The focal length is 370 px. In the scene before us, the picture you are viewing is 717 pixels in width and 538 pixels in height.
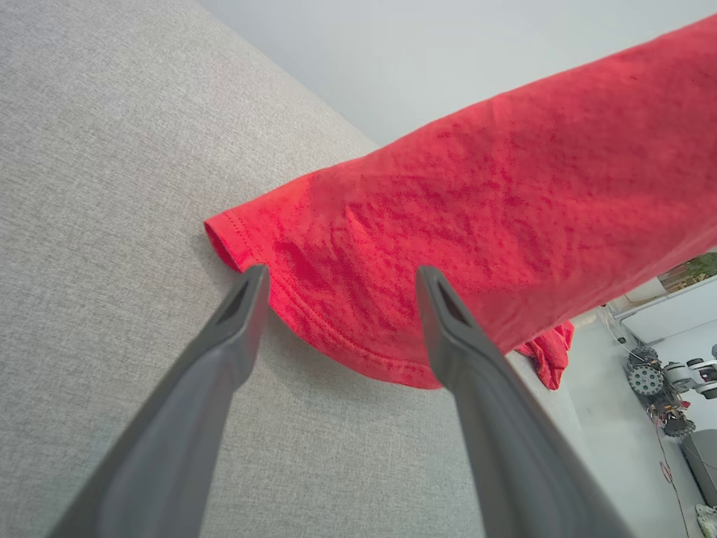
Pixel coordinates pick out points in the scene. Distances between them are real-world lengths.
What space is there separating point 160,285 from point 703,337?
146.96 inches

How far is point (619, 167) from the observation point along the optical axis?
153mm

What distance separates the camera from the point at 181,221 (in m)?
0.20

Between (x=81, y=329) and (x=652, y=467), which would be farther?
(x=652, y=467)

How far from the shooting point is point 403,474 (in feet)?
0.88

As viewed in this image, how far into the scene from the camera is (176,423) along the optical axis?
0.199 feet

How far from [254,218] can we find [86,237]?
87mm

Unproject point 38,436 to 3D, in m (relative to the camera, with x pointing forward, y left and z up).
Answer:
(0.137, 0.131, -0.069)

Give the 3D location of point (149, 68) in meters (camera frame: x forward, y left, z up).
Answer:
(0.236, 0.145, 0.140)

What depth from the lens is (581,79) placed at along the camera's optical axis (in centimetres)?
15.4

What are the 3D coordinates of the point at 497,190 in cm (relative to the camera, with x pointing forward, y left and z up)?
(17.5, -6.4, 3.7)

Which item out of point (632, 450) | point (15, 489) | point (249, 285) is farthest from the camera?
point (632, 450)

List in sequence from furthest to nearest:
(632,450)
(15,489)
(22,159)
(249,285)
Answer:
(632,450) → (22,159) → (15,489) → (249,285)

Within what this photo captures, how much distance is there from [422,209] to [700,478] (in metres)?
3.20

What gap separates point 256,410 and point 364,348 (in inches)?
2.74

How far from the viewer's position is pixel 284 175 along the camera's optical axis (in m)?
0.29

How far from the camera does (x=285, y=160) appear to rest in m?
0.30

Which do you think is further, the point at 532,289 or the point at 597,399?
the point at 597,399

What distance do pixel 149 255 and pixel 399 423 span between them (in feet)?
0.68

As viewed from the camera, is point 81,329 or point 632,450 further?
point 632,450

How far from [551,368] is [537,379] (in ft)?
0.09

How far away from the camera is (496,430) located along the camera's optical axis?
0.07 m

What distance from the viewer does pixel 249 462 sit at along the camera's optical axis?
0.20m
